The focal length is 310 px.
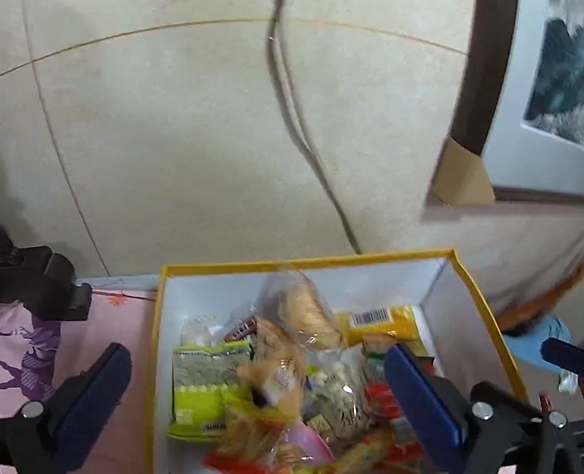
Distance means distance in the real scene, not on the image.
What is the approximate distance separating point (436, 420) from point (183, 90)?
316 millimetres

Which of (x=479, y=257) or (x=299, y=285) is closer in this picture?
(x=299, y=285)

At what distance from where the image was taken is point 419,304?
0.40 meters

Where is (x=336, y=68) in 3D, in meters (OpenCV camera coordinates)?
(0.049, -0.172, 0.284)

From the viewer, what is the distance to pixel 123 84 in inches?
9.81

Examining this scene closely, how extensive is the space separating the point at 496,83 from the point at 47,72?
0.48 metres

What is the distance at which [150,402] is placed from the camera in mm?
189

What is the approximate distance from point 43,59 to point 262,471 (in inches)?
17.01

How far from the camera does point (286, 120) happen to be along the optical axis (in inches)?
12.44

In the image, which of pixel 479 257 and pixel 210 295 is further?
pixel 479 257

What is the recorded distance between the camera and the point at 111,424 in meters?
0.26

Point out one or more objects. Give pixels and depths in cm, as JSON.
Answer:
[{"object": "green-and-white seed packet", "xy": [206, 389], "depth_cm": 25.0}]

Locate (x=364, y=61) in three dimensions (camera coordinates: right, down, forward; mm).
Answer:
(80, -182, 282)

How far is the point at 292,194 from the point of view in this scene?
0.38m

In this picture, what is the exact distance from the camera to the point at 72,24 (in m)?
0.19

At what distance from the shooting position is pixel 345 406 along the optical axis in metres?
0.27

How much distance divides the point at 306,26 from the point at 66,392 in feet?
1.05
